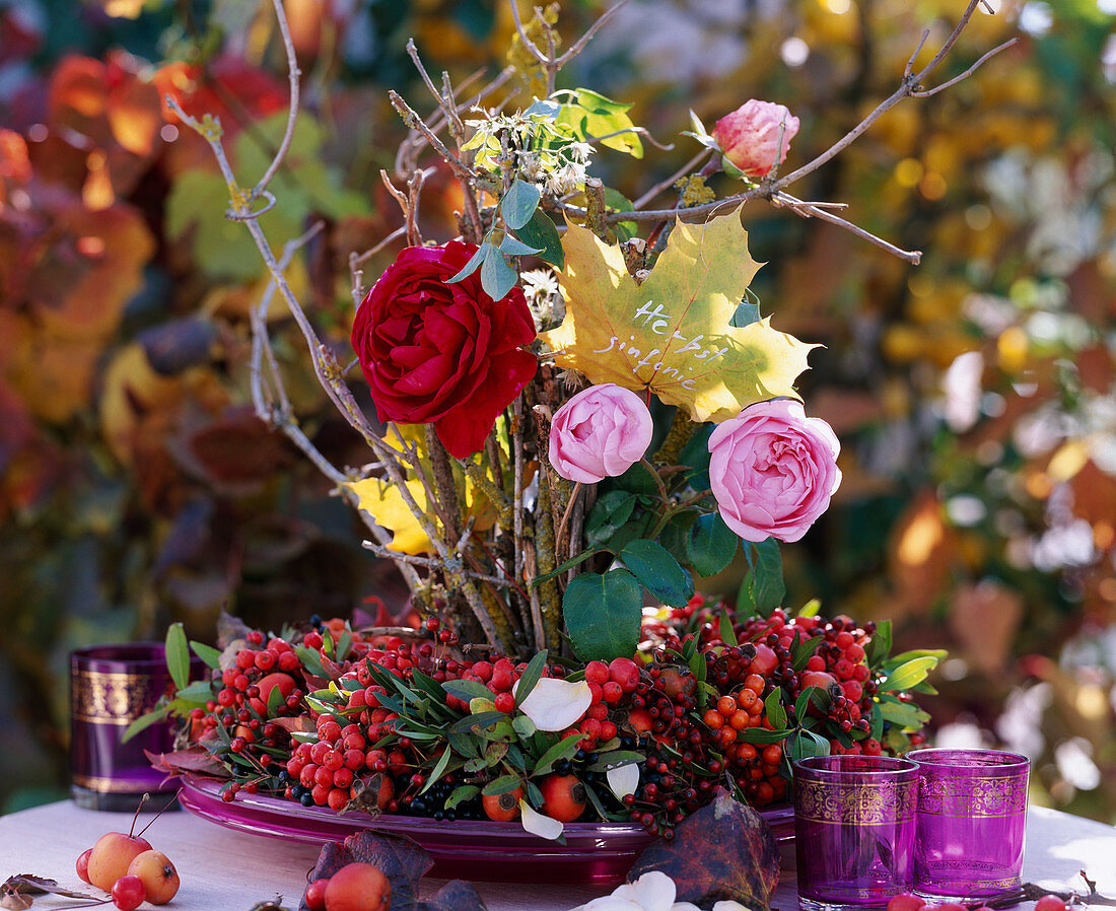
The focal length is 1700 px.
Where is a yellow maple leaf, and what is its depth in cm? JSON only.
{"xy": [674, 322], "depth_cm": 85.9}
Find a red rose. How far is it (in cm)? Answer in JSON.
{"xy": [442, 346], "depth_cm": 83.7}
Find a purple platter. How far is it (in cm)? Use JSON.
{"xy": [450, 839], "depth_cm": 83.8}
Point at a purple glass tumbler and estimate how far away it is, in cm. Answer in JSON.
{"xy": [107, 724], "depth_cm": 104.7}
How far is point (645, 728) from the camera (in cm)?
85.1
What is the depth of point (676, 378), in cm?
86.5
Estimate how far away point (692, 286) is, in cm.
86.0
